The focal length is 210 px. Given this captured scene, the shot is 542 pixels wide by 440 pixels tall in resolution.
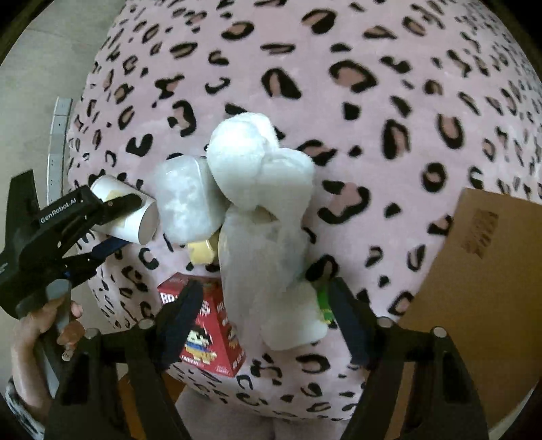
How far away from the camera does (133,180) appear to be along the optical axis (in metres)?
0.20

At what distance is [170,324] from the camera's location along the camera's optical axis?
73mm

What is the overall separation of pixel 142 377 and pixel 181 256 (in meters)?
0.18

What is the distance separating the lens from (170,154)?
0.566 feet

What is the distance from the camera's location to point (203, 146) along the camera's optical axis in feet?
0.53

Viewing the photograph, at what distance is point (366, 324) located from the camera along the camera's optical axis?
0.07m

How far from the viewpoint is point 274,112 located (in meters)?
0.14

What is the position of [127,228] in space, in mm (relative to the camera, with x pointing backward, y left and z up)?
(-172, 142, 2)

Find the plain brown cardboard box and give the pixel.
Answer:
[474,287]

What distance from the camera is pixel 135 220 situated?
17.3 cm

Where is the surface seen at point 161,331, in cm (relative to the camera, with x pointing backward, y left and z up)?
(-6.8, 4.3, -4.0)

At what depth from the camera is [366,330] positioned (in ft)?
0.24

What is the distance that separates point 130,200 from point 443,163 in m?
0.27
